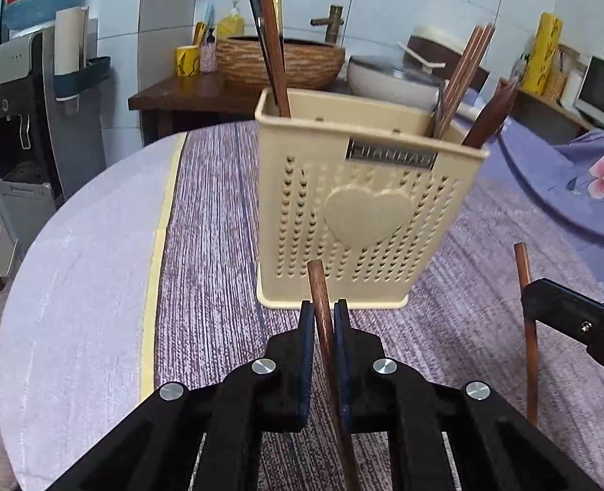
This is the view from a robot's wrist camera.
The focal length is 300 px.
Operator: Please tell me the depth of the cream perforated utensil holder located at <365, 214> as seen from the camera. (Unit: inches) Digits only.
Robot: 7.1
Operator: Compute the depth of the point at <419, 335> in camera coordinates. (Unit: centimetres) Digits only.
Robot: 23.4
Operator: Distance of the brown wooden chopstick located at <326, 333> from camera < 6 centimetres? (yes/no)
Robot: No
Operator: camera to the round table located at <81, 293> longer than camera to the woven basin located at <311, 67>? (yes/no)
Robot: No
